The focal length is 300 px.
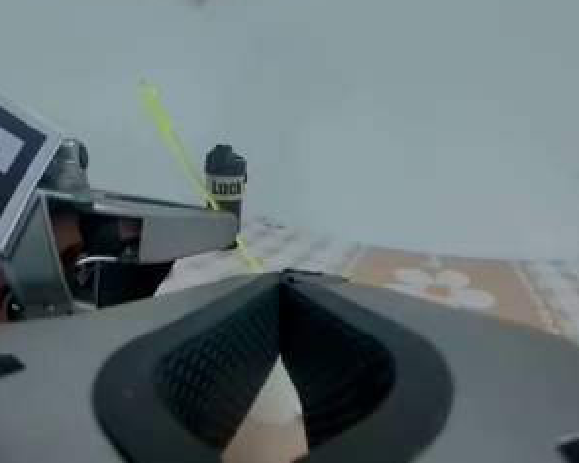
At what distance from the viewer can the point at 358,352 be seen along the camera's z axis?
0.076m

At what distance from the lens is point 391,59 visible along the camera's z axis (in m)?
0.561

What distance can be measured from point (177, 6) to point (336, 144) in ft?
2.126

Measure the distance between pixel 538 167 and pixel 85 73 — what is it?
1020mm

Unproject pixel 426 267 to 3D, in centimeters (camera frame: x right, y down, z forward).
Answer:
(26.0, 7.9, 56.5)

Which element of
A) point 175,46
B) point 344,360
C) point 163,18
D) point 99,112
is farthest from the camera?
point 175,46

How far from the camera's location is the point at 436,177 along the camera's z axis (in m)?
0.593

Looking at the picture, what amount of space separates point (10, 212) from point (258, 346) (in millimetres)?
118

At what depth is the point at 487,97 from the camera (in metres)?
0.502

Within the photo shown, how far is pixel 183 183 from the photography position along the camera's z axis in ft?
2.935

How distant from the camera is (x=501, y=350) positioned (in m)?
0.059

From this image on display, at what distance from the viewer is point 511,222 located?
0.551 meters

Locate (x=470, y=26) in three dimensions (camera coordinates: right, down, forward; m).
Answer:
(0.399, -0.403, 0.469)

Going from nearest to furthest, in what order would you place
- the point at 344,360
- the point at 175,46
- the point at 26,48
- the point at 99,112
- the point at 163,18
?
the point at 344,360
the point at 26,48
the point at 99,112
the point at 163,18
the point at 175,46

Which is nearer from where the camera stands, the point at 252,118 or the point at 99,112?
the point at 99,112

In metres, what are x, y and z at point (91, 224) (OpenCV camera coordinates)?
(-0.108, 0.002, 0.148)

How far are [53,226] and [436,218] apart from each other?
65.1 cm

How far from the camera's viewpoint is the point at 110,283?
7.29 inches

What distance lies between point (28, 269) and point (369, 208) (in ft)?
2.093

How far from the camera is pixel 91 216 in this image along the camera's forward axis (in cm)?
14.3

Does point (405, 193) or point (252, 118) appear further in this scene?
point (252, 118)

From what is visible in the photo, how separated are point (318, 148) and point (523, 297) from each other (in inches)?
20.20

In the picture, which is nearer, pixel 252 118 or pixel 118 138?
pixel 118 138
